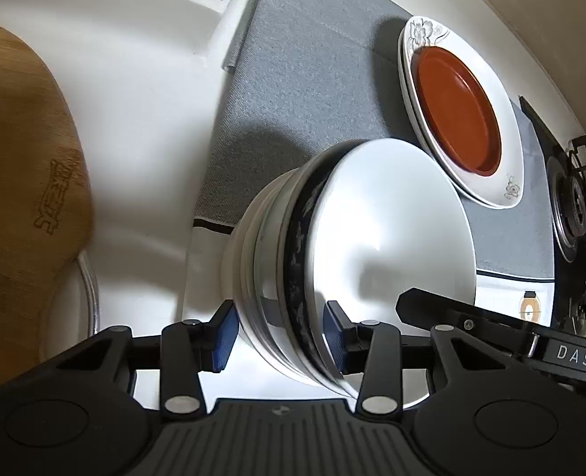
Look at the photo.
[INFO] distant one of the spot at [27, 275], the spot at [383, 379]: the spot at [27, 275]
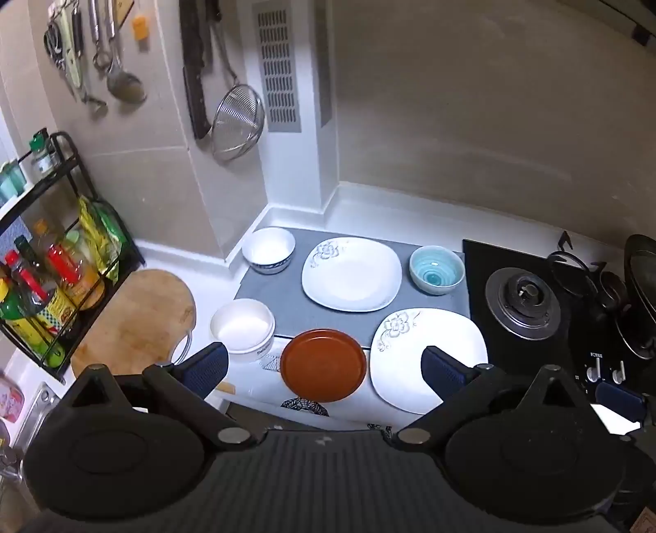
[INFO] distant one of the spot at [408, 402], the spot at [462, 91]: the spot at [462, 91]
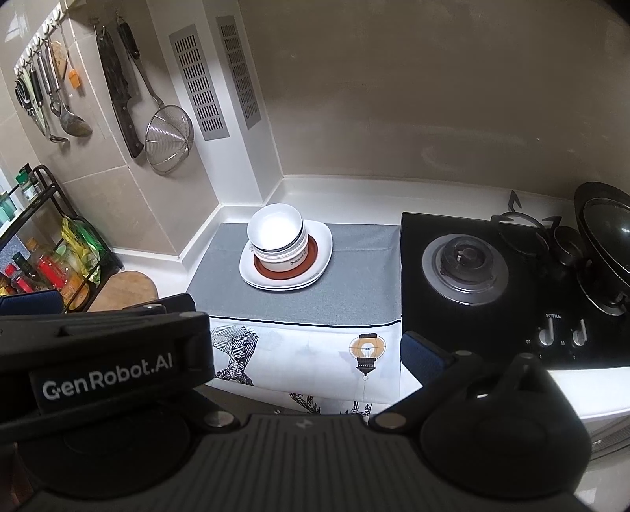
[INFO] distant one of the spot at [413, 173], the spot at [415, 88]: the spot at [413, 173]
